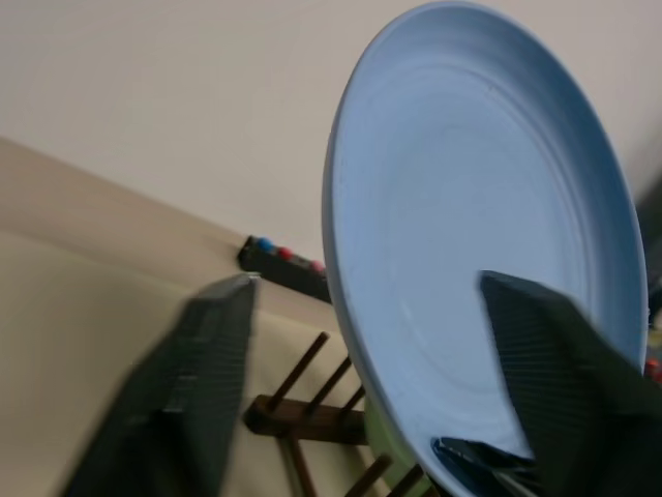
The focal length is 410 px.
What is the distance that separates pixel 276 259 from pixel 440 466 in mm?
471

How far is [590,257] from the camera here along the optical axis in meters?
0.233

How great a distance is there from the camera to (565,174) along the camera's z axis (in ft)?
0.752

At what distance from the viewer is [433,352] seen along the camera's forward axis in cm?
16.1

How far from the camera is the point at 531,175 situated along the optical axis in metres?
0.220

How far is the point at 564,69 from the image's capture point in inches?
8.22

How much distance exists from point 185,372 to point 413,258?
0.117 metres

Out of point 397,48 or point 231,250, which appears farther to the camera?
point 231,250

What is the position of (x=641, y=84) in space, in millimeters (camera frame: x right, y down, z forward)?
(639, -342, 824)

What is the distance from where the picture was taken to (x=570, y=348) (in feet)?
0.228

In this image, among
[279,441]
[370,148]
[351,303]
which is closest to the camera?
[351,303]

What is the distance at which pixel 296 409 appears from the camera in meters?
0.335

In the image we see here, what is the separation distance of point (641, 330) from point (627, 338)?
11 millimetres

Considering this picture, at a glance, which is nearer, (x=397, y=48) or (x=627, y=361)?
(x=627, y=361)

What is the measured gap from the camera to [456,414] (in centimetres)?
15.6

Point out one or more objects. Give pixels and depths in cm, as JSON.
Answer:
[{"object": "wooden dish rack", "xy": [301, 418], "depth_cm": 32.9}]

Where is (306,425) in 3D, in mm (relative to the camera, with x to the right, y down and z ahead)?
(-19, 140, 329)

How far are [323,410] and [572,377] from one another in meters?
0.314
